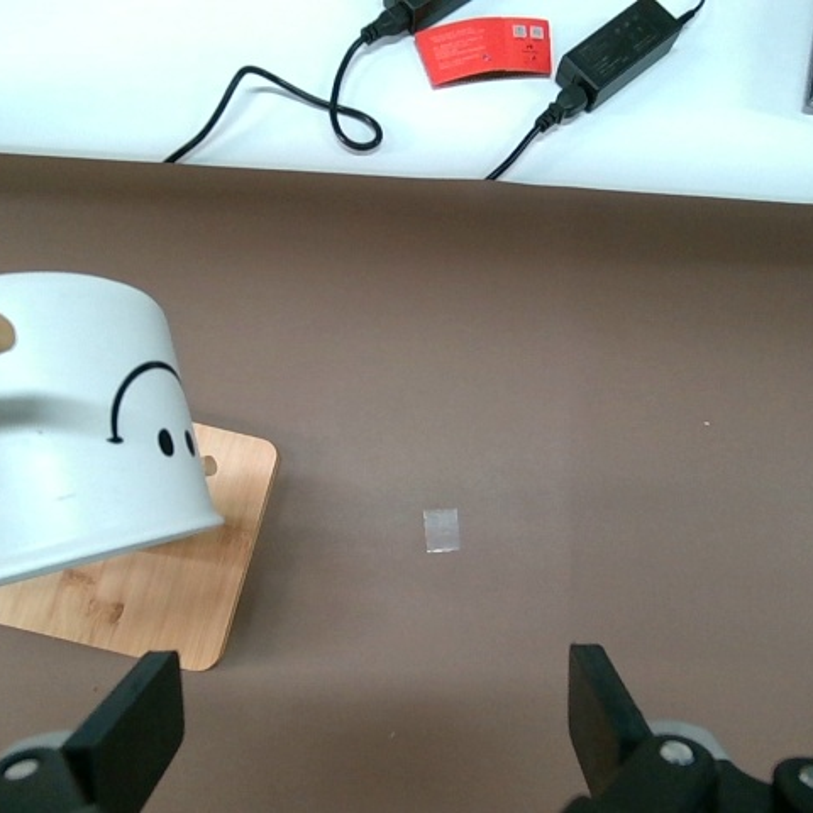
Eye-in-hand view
[request] Would the cup sit on the right once the photo is rotated through 180 degrees?
[reply] yes
[request] Would swinging the camera right bring the cup closer to the middle of the image?
[reply] no
[request] In 'the wooden block seen at (165, 597) is ___ the camera than the cup', which phrase, farther from or closer to, would make the sentence right?
[reply] farther from
[request] If this scene were split into depth-ordered layers for compositing, would the layer for the cup sit below the layer for the wooden block seen at (165, 597)?
[reply] no
